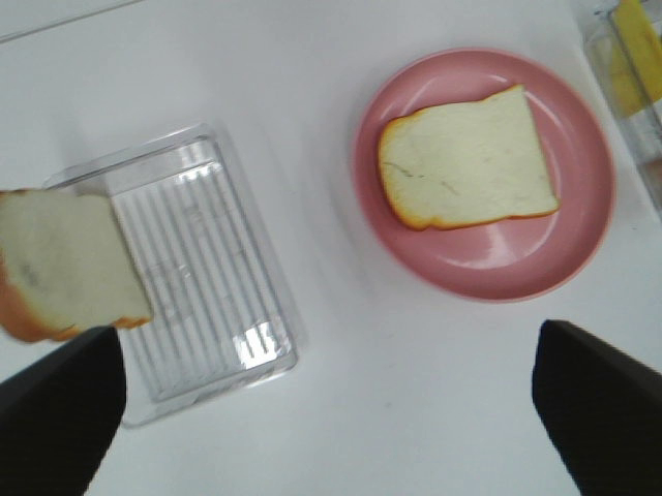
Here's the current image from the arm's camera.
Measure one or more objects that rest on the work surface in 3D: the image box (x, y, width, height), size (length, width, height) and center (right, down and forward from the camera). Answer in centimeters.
1. pink plate: [354, 49, 260, 252], [20.8, 19.3, 2.8], [12.3, -6.1, 41.9] cm

